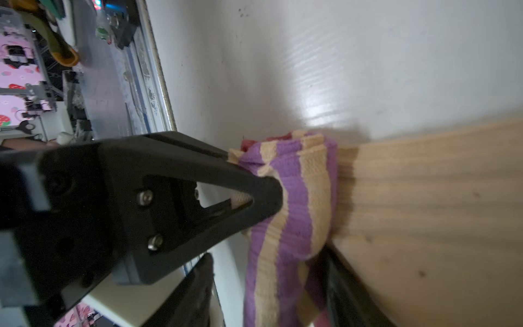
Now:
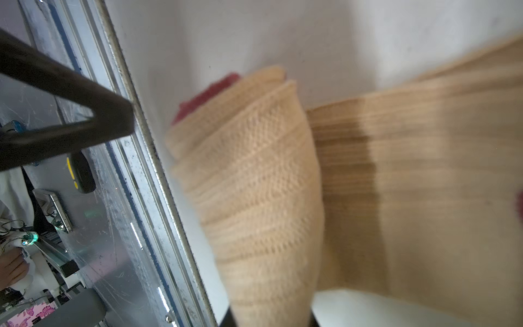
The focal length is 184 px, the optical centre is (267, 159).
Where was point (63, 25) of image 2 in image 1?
[150, 125]
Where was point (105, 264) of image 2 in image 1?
hidden
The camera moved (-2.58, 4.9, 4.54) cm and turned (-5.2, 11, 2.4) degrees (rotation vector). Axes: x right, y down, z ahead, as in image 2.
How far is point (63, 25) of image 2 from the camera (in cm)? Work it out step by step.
Match in image 1: (150, 125)
Lens distortion: small, but non-square pixels can throw off triangulation
Depth by eye ≈ 14.8 cm
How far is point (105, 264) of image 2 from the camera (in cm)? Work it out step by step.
Match in image 1: hidden, so can't triangulate
Depth by eye ≈ 31.2 cm
